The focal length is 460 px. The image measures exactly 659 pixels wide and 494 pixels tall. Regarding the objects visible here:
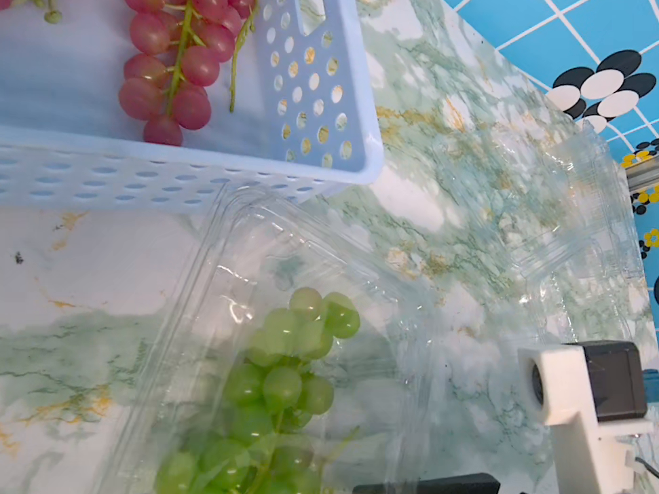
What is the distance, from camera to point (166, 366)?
0.226 meters

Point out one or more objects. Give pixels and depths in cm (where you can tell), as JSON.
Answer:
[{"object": "pale blue perforated basket", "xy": [322, 55], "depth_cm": 25.3}, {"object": "clear clamshell container", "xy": [195, 301]}]

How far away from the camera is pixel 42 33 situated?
0.231 m

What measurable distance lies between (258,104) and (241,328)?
5.15 inches

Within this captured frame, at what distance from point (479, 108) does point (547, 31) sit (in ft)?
0.563

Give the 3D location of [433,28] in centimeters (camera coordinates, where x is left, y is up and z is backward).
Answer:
(-10.9, 20.9, -46.8)

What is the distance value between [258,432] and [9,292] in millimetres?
116

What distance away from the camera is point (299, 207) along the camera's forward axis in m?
0.300

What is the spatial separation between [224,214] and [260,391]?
0.314 ft

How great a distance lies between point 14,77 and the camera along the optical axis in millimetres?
218

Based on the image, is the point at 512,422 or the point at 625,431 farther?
the point at 512,422

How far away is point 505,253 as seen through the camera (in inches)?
17.57

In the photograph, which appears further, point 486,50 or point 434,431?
point 486,50

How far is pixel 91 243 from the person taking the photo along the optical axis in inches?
8.69

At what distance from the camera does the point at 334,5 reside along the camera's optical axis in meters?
0.247

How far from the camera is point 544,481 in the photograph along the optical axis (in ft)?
1.272

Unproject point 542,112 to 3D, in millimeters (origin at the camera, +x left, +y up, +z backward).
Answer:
(-290, 170, -597)

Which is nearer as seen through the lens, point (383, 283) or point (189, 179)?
point (189, 179)
